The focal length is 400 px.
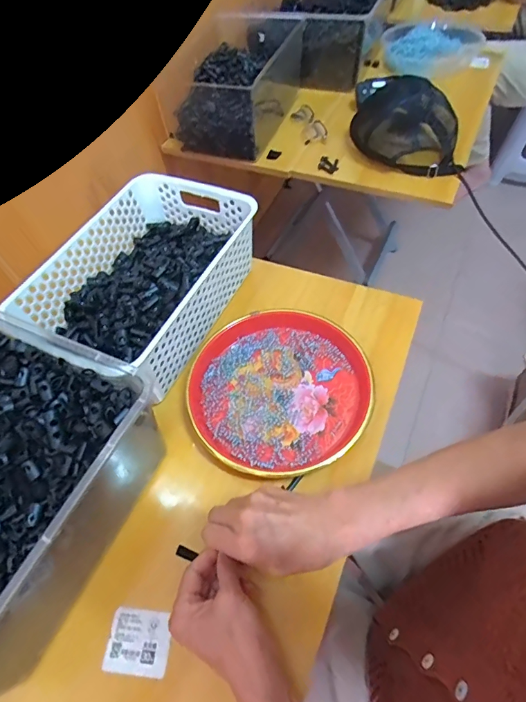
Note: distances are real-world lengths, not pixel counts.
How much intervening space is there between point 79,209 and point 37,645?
0.66 meters

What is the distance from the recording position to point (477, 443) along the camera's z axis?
0.33m

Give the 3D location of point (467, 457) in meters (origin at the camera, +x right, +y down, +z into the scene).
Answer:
(0.170, 0.089, 0.332)

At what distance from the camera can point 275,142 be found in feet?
2.69

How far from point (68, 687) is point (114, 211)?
0.55m

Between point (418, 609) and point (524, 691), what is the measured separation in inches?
7.10

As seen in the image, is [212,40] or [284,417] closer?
[284,417]

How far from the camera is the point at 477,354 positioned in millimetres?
1201

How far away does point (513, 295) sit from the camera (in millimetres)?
1110

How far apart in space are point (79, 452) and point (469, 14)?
147.6cm

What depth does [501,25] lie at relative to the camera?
3.553 ft

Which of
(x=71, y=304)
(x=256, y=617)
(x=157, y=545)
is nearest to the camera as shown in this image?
(x=256, y=617)

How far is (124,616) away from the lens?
15.18 inches

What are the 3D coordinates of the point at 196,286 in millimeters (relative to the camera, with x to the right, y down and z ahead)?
(-80, -76, 475)

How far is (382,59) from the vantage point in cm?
98.3

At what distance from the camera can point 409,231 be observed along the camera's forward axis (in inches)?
47.74

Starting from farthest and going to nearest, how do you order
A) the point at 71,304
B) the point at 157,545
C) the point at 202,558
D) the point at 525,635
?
the point at 71,304 → the point at 157,545 → the point at 202,558 → the point at 525,635

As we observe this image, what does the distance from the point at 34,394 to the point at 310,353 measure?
321 millimetres

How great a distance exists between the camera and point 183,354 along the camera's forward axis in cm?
50.9

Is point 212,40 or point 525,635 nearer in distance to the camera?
point 525,635

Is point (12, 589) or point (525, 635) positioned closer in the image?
point (525, 635)

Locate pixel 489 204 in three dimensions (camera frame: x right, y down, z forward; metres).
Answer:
(0.869, -0.562, 1.527)

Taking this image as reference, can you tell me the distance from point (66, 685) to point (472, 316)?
121.4 centimetres
